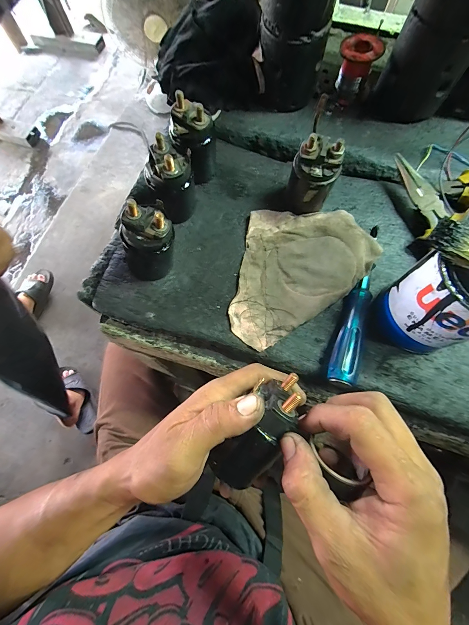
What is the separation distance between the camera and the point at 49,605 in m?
0.225

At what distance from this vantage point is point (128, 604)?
24.2 centimetres

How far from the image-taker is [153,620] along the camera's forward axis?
231 millimetres

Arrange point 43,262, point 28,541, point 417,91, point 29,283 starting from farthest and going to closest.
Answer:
point 43,262 → point 29,283 → point 417,91 → point 28,541

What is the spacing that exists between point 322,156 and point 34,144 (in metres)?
2.410

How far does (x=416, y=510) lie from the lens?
14.0cm

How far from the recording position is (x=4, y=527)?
0.239 metres

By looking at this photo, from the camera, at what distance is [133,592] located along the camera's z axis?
0.253 metres

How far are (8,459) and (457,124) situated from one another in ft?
5.060

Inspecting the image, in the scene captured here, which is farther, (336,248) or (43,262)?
(43,262)

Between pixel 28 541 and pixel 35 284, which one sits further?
pixel 35 284

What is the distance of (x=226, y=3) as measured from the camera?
34.4cm

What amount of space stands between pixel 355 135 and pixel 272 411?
378 millimetres

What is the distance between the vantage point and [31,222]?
1.708 meters

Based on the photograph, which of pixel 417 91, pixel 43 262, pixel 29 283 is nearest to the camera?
pixel 417 91

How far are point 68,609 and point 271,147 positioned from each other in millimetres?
535

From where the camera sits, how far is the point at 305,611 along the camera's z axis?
37.5 cm

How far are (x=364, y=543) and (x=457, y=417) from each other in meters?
0.190

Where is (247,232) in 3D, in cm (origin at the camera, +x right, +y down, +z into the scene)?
(1.5, -9.6, 33.3)

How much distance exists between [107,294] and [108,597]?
0.921 feet

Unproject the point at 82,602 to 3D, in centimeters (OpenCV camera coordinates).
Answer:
(-13.0, 24.7, 23.6)

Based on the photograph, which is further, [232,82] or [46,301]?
[46,301]

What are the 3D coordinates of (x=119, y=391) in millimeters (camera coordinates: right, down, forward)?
(-222, 152, 532)
